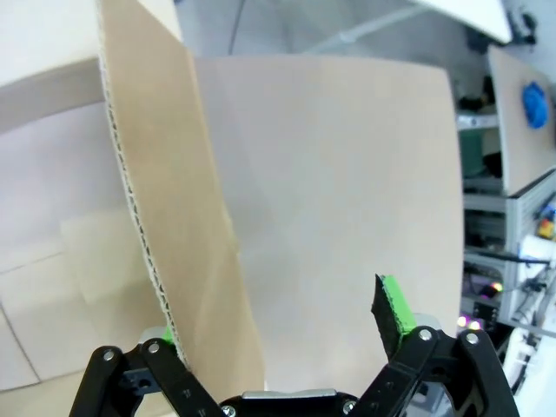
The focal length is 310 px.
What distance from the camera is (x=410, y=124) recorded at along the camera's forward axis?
0.433 meters

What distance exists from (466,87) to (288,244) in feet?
7.008

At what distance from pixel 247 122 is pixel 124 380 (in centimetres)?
27.6

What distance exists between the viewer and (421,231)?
0.465 m

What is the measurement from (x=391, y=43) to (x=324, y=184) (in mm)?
1471

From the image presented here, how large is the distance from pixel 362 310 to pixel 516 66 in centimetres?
134.3

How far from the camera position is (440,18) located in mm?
1658

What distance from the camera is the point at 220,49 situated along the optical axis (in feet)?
3.436

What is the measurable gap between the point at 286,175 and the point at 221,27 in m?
0.989

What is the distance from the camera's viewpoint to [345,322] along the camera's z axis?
41.0 cm

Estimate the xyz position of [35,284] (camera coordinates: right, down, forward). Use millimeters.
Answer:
(-227, 64, 228)

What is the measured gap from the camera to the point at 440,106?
1.531 feet

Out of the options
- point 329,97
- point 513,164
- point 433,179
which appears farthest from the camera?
point 513,164

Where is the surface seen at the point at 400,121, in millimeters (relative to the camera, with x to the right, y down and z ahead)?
(176, -137, 421)

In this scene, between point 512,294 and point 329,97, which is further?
point 512,294

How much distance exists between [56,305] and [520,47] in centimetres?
289.9

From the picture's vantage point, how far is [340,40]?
0.891 m

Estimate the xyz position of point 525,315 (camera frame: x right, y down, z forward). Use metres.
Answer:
(1.185, 0.480, 1.133)

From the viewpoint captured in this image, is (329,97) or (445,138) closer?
(329,97)

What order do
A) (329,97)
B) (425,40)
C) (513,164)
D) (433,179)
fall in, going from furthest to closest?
(425,40) > (513,164) > (433,179) > (329,97)

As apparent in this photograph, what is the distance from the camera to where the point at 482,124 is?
3.394 feet

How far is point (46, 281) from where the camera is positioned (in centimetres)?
23.3

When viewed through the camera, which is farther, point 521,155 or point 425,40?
point 425,40
